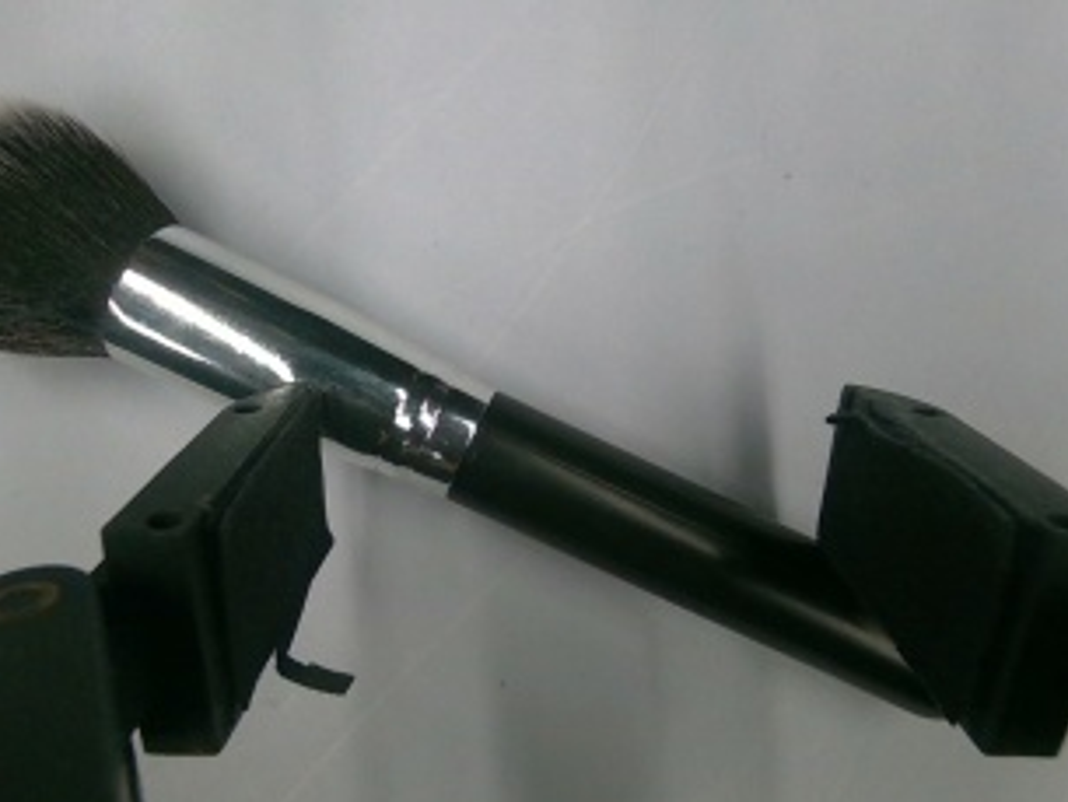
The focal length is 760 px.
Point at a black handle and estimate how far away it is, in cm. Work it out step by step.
Position in the image: (555, 481)
Opposite edges: (690, 606), (737, 504)
Size in the image = sqrt((737 - 690)^2 + (606 - 504)^2) = 112 px
Physical size ≈ 1.5 cm
Distance from the camera = focal length * physical size / size in the image = 760 * 1.5 / 112 = 10.2 cm
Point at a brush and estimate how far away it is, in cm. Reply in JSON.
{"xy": [47, 264], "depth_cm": 10.1}
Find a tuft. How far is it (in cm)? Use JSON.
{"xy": [22, 211], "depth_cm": 10.0}
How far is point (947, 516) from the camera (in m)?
0.073
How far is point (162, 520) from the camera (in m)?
0.068
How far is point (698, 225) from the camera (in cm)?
11.2
